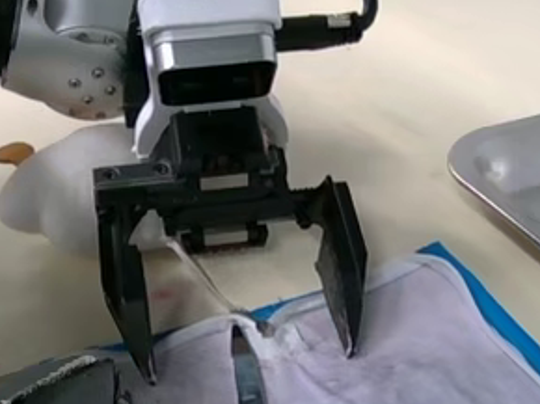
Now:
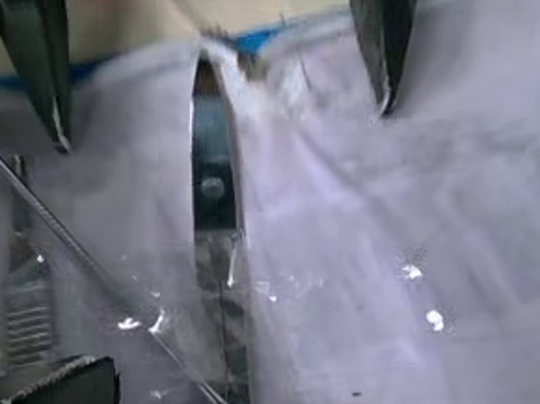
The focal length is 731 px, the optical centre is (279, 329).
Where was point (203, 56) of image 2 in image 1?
[235, 324]
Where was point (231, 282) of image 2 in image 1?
out of view
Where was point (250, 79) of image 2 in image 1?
[265, 336]
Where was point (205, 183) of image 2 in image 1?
[246, 397]
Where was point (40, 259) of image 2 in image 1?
out of view
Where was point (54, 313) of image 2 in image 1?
out of view
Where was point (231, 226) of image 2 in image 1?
out of view
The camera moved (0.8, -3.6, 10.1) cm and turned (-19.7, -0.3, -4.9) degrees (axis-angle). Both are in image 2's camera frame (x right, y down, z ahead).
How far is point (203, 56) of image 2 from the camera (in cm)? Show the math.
In image 1: (235, 324)
Lens distortion: small
With the camera's turn undone = (235, 324) rotated by (19.7, 0.3, 4.9) degrees = (248, 58)
Disparity in x = 248 - 203 = 45 px
Pixels from centre = 248 - 279 = -31 px
Depth = (focal length * move right - pixels from centre * move ahead) / disparity = (731 * 0.8 - (-31) * 10.1) / 45 = (584.8 - (-313.1)) / 45 = 897.9 / 45 = 20.0 cm
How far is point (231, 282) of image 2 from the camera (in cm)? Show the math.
In image 1: out of view, so can't triangulate
Depth by eye ~ 15.5 cm
